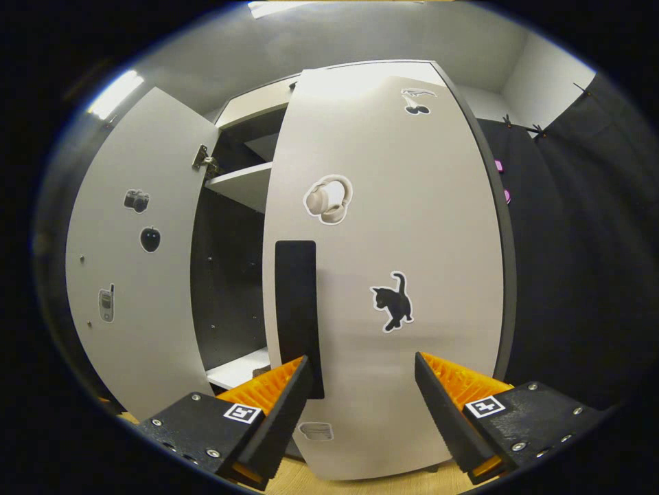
[INFO] the spot at (258, 126) observed depth: 0.400 meters
[INFO] proximity winner the spot at (528, 320) vs the spot at (411, 110): the spot at (411, 110)
[INFO] farther of the spot at (343, 317) and the spot at (480, 124): the spot at (480, 124)
[INFO] range the spot at (411, 110) to the spot at (371, 246): 0.229 meters
[INFO] proximity winner the spot at (371, 246) vs the spot at (185, 278): the spot at (371, 246)
[INFO] the spot at (185, 278) → the spot at (480, 124) length: 1.136 meters
